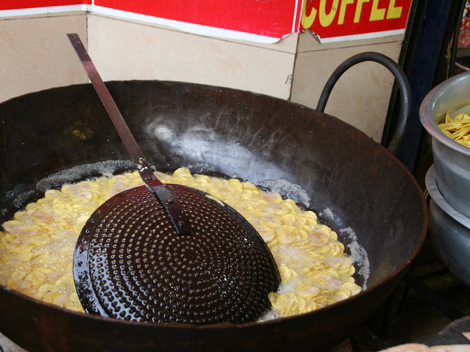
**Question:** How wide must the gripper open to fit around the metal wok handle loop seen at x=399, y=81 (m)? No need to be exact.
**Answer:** about 0.14 metres

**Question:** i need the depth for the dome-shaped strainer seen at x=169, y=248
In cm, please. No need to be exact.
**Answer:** about 94 centimetres

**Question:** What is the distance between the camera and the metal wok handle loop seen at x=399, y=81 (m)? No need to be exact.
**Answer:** about 1.07 metres

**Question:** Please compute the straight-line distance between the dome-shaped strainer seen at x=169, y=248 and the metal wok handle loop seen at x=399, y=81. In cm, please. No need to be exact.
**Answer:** about 46 centimetres

